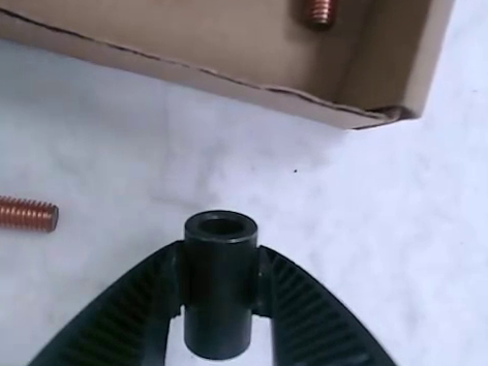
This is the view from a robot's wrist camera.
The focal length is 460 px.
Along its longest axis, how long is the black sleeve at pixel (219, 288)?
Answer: 4.1 cm
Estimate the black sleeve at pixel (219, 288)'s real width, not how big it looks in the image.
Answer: 2.1 cm
